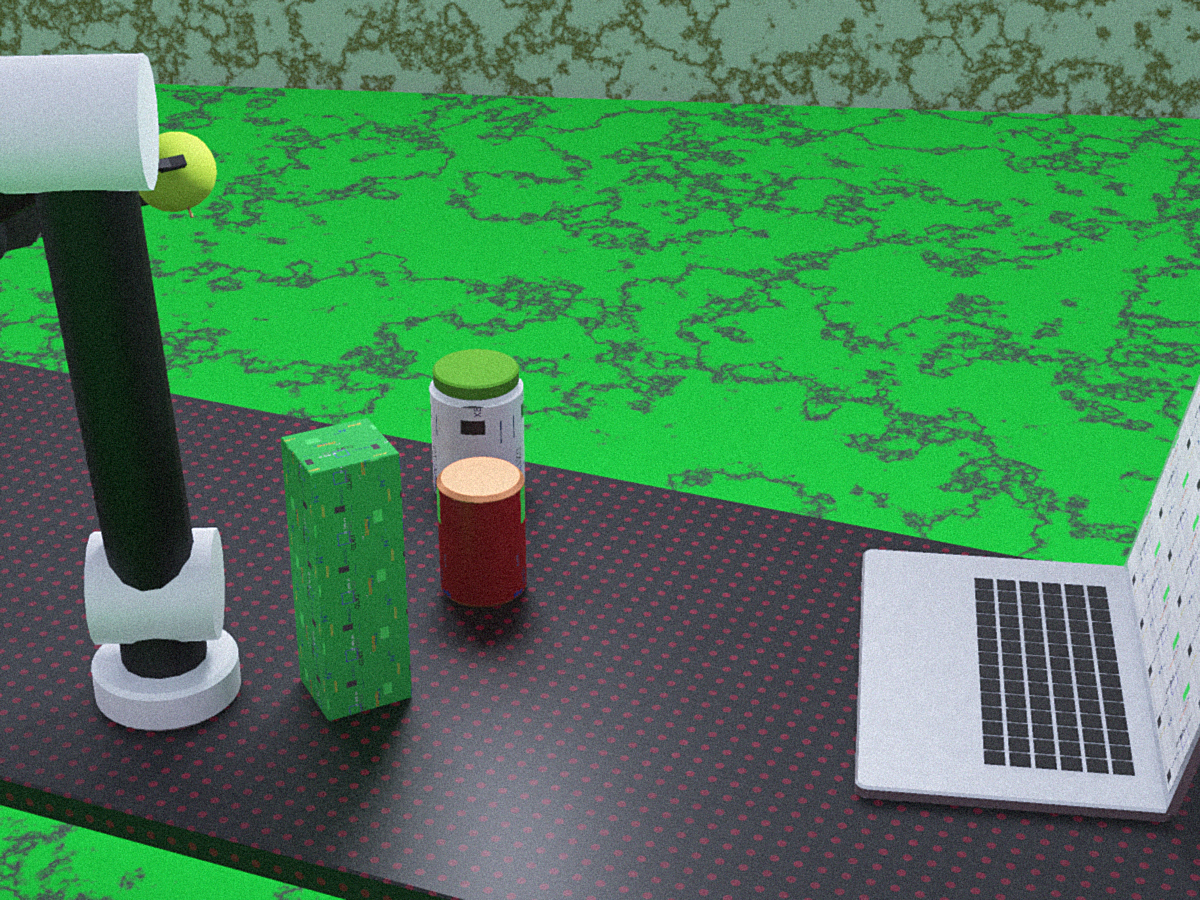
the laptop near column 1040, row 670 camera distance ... 1.67 m
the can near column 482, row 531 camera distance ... 1.73 m
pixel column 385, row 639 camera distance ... 1.62 m
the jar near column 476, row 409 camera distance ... 1.86 m
